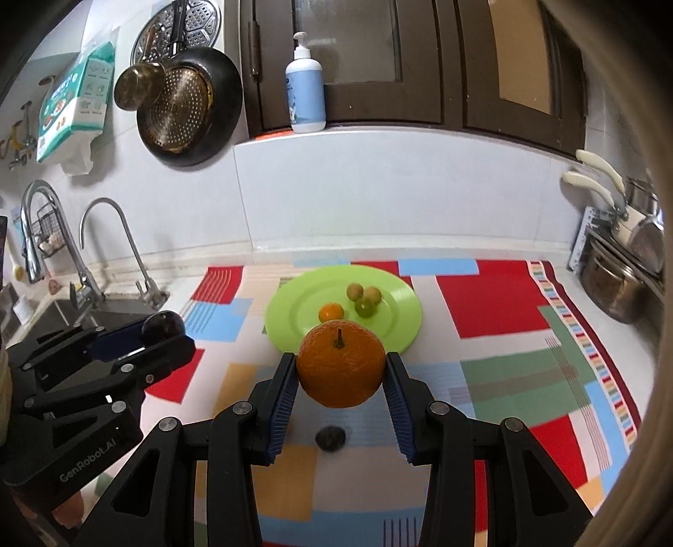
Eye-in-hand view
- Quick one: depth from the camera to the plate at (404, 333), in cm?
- The plate at (404, 333) appears at a camera distance of 32.4 cm.
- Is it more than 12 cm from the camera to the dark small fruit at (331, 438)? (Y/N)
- Y
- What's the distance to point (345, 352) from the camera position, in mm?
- The camera is separated from point (345, 352) by 103 mm.
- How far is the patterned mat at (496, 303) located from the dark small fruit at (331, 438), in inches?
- The 3D distance between the patterned mat at (496, 303) and the dark small fruit at (331, 438) comes to 13.2 in.
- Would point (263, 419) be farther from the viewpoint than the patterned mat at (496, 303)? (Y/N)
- N
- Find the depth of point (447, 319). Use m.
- In this image, the depth of point (447, 319) is roughly 0.359 m.
